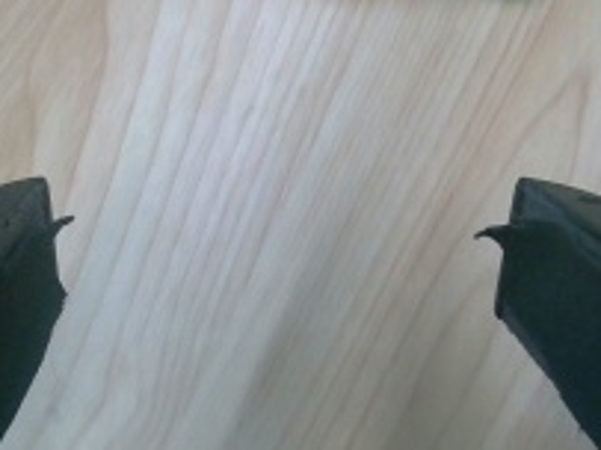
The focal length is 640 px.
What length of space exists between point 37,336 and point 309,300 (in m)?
0.065

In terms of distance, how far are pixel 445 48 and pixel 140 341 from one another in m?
0.100

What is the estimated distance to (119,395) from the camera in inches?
5.66

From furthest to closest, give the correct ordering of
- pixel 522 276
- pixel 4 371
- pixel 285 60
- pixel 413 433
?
pixel 285 60 → pixel 413 433 → pixel 522 276 → pixel 4 371

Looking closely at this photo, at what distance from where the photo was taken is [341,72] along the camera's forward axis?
15.9 centimetres

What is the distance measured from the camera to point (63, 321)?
5.96 inches

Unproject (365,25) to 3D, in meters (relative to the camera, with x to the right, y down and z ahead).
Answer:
(0.016, -0.049, 0.161)

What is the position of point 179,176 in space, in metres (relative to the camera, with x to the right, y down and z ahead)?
(-0.030, -0.012, 0.158)

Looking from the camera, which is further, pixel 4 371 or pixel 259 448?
pixel 259 448

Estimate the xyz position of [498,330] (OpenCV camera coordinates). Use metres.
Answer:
(0.040, 0.022, 0.137)

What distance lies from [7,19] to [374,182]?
121mm

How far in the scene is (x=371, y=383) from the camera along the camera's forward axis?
0.137m

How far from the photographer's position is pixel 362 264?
144 mm

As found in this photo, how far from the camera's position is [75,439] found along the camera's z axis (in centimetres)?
14.3

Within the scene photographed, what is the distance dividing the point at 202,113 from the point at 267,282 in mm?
47

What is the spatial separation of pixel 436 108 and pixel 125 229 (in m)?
0.080

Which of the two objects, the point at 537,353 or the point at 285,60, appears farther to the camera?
the point at 285,60

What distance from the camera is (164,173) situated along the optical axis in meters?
0.159

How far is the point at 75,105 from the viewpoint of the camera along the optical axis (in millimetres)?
169

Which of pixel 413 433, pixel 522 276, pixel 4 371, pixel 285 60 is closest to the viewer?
pixel 4 371

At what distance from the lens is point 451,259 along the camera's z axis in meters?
0.141

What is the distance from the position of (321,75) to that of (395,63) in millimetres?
18
